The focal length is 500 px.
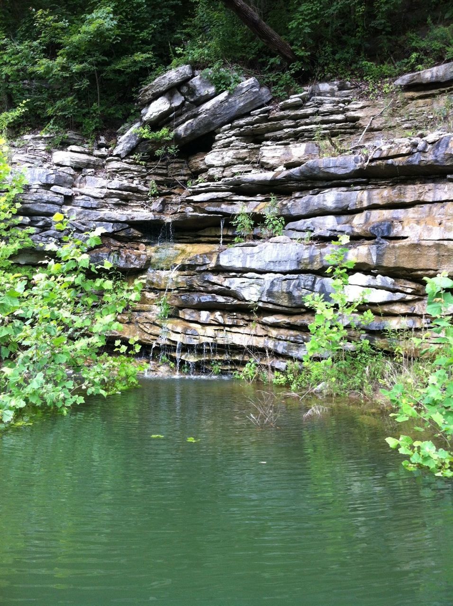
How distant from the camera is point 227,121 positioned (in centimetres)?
1298

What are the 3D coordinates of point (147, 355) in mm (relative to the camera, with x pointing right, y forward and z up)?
(-1856, 11586, -1224)

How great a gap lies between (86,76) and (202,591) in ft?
52.1

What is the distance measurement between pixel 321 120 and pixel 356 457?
30.8 feet

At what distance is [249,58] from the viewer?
13664 mm

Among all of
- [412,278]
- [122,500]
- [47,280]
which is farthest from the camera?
[412,278]

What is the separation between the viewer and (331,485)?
143 inches

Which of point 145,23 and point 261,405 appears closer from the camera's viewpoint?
point 261,405

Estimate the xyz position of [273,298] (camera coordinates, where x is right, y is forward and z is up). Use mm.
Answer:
(938, 9961, 90)

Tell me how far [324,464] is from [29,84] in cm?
1548

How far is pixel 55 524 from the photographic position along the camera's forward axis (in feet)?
9.53

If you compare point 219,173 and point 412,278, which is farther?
point 219,173

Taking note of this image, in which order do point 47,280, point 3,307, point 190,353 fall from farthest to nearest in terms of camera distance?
1. point 190,353
2. point 47,280
3. point 3,307

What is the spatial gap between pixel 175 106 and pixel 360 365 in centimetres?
901

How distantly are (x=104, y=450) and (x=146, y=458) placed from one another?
17.9 inches

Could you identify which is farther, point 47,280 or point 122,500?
point 47,280

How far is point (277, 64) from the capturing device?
13.6 m

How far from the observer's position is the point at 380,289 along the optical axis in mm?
8859

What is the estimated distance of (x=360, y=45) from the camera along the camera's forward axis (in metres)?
13.3

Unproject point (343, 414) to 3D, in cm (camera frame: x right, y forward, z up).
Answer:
(148, 627, -141)

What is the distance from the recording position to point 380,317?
882cm

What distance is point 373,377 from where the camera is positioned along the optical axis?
775cm

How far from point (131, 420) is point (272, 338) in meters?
4.78
